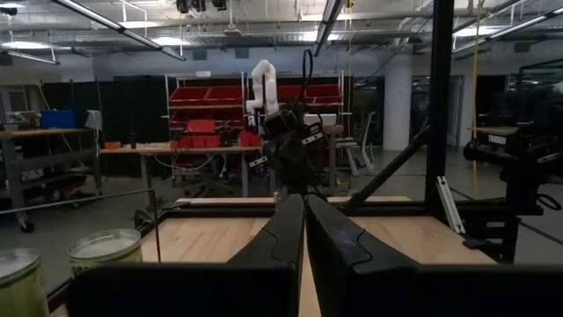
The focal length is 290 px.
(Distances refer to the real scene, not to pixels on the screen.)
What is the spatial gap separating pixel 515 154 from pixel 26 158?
4551 millimetres

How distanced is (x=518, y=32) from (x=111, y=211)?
6.696 m

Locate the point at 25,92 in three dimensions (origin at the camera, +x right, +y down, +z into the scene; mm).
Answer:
(-4066, -1094, 4453)

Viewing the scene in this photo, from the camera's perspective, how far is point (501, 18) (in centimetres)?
449.9

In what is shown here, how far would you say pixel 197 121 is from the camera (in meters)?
3.292

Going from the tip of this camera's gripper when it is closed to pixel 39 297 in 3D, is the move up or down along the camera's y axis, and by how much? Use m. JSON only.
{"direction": "down", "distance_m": 0.113}

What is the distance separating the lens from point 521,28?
4.460 meters

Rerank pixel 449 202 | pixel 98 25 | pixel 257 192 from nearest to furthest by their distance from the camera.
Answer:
1. pixel 449 202
2. pixel 257 192
3. pixel 98 25

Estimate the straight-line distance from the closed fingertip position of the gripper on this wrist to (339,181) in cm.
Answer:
336.0

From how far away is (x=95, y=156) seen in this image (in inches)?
157.57

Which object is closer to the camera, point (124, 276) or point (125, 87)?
point (124, 276)

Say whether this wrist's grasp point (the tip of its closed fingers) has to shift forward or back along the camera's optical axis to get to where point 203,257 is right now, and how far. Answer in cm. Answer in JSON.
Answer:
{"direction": "forward", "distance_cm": 45.3}

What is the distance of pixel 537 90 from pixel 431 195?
5666 millimetres

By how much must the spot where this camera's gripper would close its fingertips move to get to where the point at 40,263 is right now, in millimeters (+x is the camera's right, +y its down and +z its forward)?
(-254, 83, 173)

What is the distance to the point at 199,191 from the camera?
414.6 centimetres

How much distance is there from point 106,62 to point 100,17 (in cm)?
121.2

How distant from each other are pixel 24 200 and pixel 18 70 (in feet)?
10.590

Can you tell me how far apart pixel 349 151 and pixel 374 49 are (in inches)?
99.16

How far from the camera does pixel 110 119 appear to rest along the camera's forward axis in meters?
4.346

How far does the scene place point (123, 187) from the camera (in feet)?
14.515

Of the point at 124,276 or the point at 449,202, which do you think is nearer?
the point at 124,276

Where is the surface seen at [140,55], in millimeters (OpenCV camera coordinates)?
(-2546, -1874, 5033)

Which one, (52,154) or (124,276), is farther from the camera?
(52,154)

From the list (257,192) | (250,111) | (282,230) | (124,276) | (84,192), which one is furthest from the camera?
(84,192)

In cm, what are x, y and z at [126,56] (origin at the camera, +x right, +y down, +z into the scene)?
(-279.1, -185.4, 501.7)

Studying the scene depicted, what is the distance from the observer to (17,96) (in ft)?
14.626

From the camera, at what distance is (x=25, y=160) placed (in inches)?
120.43
